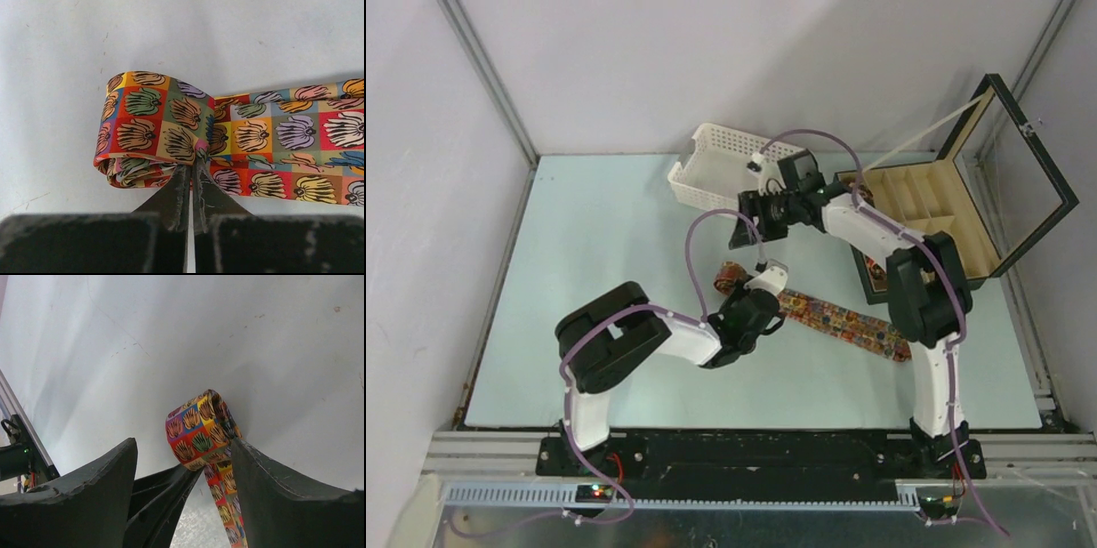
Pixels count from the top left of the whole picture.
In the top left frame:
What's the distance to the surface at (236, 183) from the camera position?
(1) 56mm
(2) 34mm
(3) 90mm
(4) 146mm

(4)

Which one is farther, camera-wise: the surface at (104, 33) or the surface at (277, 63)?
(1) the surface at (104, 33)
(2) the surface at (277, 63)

(1)

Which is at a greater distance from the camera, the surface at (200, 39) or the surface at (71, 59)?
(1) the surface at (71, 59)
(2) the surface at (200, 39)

(1)

